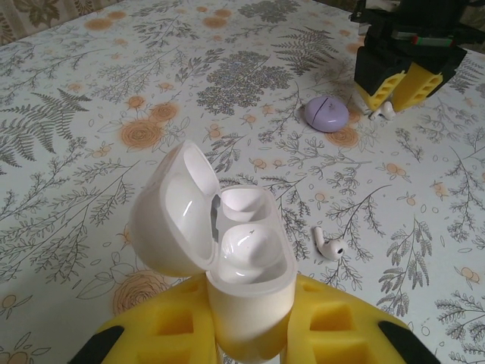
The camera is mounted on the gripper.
<question>versus the purple disc, is the white charging case at <191, 227> farther or closer in camera depth?</question>
<answer>closer</answer>
<question>From what you can see on screen, is the white charging case at <191, 227> up or down from the purple disc?</question>
<answer>down</answer>
<question>What horizontal direction, left or right, takes the white charging case at <191, 227> to the purple disc in this picture?</question>
<answer>right</answer>
<question>With fingers that open to 80 mm, is the purple disc too wide for the gripper to close around it?</question>
<answer>nope</answer>
